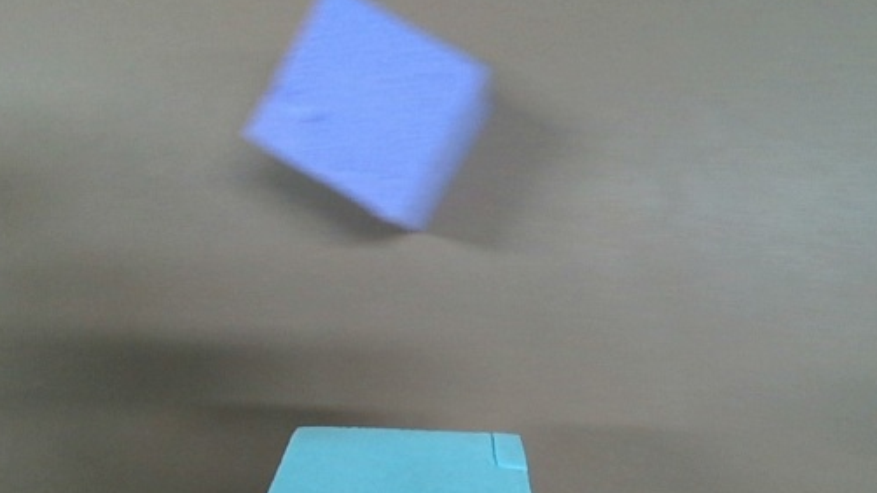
In reality, the block at x=374, y=105 is 58 mm wide.
From where the picture was taken, the block at x=374, y=105 is about 218 mm away.
